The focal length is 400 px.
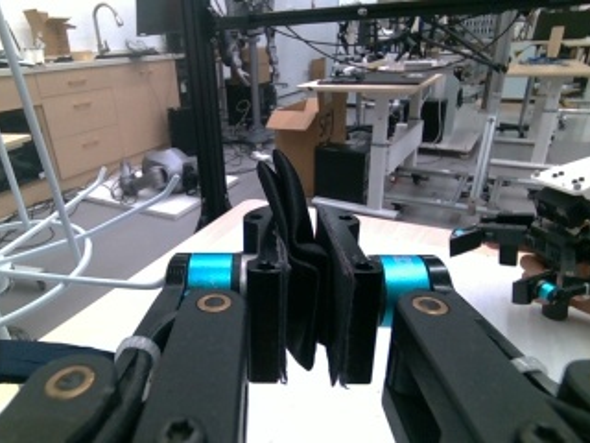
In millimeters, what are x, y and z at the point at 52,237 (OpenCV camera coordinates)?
(-1292, 84, 2016)

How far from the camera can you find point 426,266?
88mm

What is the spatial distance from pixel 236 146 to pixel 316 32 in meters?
1.84

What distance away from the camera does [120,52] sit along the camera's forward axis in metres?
2.98

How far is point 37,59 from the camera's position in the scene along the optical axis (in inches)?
94.35

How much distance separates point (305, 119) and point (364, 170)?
1.435 ft

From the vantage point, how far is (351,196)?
2.27 m

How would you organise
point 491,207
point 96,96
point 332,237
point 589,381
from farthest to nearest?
point 96,96 → point 491,207 → point 332,237 → point 589,381

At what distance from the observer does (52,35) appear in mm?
2580

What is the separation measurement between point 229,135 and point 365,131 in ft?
3.98

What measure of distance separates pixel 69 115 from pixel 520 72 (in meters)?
2.92

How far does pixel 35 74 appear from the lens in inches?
89.98

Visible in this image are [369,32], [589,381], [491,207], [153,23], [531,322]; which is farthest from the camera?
[369,32]

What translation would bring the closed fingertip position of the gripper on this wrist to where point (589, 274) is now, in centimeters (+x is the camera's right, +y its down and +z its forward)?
(26.7, 4.1, 27.3)

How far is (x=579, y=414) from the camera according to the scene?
55 mm

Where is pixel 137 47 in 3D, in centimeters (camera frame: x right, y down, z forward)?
(-131.8, -145.7, 322.1)

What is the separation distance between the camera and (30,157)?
240.6cm

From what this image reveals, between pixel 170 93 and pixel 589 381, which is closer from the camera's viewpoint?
pixel 589 381

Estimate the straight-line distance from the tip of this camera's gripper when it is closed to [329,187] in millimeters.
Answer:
2218

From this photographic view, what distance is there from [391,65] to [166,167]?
57.99 inches

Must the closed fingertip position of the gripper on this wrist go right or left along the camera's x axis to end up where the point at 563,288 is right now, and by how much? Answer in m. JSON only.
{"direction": "right", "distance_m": 0.231}

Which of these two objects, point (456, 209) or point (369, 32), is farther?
point (369, 32)

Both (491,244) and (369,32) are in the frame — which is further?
(369,32)

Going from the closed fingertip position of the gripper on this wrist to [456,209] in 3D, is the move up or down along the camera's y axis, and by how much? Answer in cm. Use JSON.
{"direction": "up", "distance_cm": 7.0}

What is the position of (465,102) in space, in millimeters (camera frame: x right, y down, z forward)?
(1672, -1177, 4108)

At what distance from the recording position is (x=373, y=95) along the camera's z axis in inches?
75.74

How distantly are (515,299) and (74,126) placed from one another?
284.8 cm
